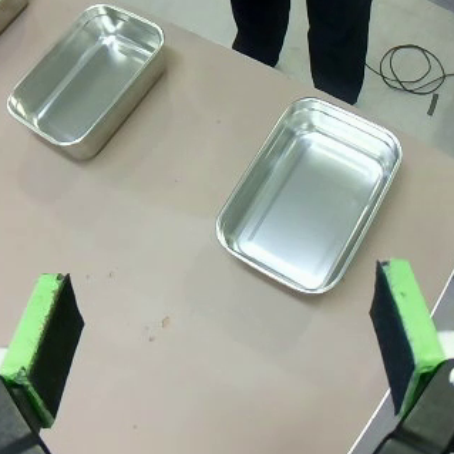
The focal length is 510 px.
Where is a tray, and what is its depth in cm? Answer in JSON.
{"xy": [296, 219], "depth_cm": 52.2}
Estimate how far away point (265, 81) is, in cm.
59.7
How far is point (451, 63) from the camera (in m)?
1.592
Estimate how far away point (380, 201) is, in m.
0.487
